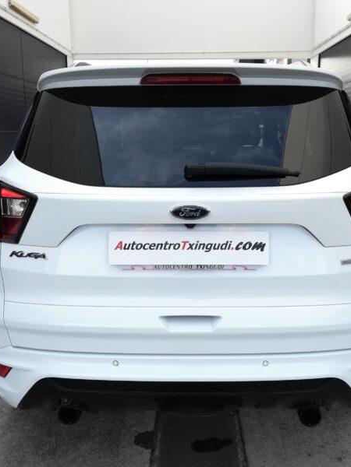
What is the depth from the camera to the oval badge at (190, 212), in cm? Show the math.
Edge pixels: (170, 212), (209, 212)
Physical size across the view ≈ 12.7 cm
Apparent size = 209 - 170 = 39 px
Focal length ≈ 470 px
Depth = focal length · physical size / apparent size = 470 · 12.7 / 39 = 153.1 cm
